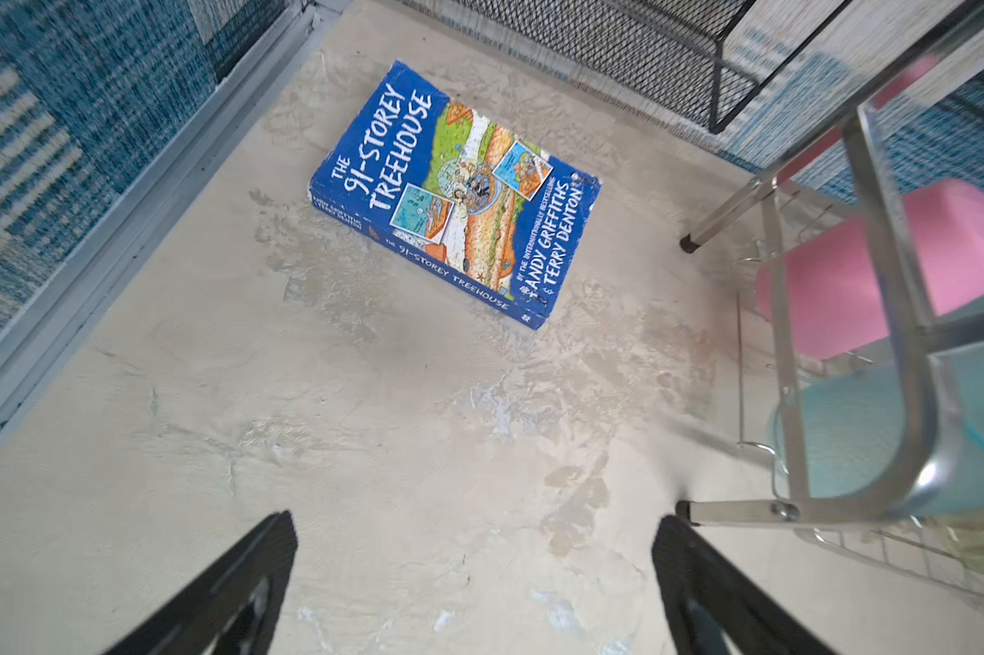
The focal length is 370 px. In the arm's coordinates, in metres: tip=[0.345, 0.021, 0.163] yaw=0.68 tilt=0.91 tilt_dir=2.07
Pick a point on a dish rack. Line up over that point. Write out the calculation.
Dish rack: at (881, 515)
Spot straight below the gripper: (413, 519)
Error right in the picture ≈ 0.184 m
Error up in the picture ≈ 0.002 m
Picture right, in the arm's axes = (cos(yaw), sin(yaw)) = (cos(0.68), sin(0.68)) = (0.778, 0.629)
Picture up, in the arm's axes = (-sin(yaw), cos(yaw)) = (-0.629, 0.778)
Move = error right × picture right + error up × picture up = 0.184 × (0.778, 0.629) + 0.002 × (-0.629, 0.778) = (0.142, 0.117) m
New position = tip + move = (0.345, 0.021) + (0.142, 0.117) = (0.487, 0.138) m
Distance to move = √(0.142² + 0.117²) = 0.184 m
Already lined up (within 0.02 m)? 0.184 ≥ 0.02, so no
